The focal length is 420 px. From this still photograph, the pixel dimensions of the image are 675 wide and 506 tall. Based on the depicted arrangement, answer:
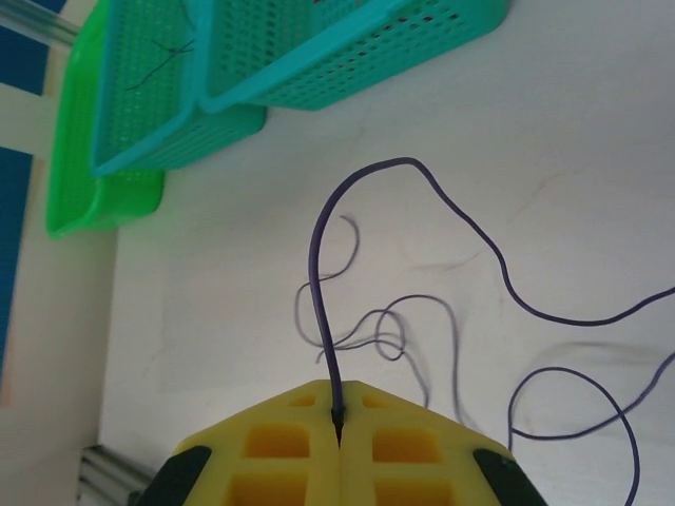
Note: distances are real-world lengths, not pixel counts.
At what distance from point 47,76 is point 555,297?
87.1 centimetres

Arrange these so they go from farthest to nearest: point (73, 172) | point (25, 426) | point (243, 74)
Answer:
point (73, 172) → point (25, 426) → point (243, 74)

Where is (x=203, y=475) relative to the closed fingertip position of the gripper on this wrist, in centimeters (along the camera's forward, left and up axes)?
(-3.7, 2.0, 0.3)

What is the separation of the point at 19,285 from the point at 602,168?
78.7 centimetres

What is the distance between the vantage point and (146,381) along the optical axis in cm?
57.4

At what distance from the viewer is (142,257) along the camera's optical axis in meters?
0.639

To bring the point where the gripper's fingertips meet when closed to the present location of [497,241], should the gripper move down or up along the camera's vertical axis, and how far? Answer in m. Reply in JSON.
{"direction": "up", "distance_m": 0.041}

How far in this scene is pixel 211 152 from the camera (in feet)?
1.694

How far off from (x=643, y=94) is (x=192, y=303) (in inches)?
18.84

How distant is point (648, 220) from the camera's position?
0.213 meters

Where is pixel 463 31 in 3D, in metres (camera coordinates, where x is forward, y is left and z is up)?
(0.276, -0.086, 0.149)

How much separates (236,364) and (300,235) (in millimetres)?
156

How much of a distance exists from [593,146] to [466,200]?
0.262 feet

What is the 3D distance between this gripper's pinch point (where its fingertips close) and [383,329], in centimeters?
22.7

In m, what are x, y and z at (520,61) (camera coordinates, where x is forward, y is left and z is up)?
(0.272, -0.122, 0.127)

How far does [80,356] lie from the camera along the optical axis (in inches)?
27.73

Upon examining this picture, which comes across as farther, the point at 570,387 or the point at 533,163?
the point at 533,163

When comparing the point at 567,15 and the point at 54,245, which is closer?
the point at 567,15

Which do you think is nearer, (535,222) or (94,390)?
(535,222)

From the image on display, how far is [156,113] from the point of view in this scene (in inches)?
22.65

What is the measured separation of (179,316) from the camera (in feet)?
1.750

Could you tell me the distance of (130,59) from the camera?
563 mm

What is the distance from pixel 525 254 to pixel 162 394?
0.480 meters

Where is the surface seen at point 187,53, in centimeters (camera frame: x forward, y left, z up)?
(61.2, 22.1, 29.7)

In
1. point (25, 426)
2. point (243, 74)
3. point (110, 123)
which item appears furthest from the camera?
point (25, 426)

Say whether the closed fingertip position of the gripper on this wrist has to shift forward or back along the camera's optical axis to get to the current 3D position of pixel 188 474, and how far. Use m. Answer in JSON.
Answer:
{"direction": "back", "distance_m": 0.037}

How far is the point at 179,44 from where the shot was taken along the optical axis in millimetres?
609
